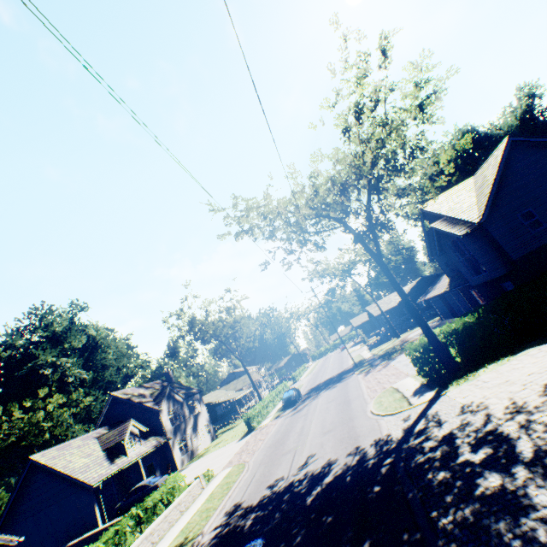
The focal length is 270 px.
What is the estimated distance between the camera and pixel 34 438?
139 feet

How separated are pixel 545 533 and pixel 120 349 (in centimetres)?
7784

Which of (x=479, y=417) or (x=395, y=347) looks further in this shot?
(x=395, y=347)

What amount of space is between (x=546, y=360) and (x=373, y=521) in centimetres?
967

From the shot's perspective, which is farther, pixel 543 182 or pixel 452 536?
pixel 543 182

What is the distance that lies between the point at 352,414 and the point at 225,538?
9727 millimetres

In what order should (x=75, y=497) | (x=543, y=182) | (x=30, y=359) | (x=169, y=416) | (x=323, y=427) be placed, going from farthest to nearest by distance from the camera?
(x=30, y=359) > (x=169, y=416) > (x=75, y=497) > (x=543, y=182) > (x=323, y=427)

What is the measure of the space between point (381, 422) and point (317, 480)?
4.43 metres

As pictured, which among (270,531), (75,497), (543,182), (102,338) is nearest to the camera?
(270,531)

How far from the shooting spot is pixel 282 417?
2852 cm

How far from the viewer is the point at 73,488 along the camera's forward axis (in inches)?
883

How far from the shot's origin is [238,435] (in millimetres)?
32094

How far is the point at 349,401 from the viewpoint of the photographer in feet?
68.4

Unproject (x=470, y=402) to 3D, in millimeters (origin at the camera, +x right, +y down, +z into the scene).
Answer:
(7912, 5166, 10984)

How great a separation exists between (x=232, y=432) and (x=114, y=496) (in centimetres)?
1469

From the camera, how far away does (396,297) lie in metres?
51.8

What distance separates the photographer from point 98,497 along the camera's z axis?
79.5 ft

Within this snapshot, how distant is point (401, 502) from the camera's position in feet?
24.6

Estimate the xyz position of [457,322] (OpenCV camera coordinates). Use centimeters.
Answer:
(1084, 289, 1609)

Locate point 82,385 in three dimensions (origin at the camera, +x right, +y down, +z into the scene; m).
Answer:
(-39.81, 23.25, 57.00)

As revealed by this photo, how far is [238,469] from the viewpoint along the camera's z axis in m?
18.4

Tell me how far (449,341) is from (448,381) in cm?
307
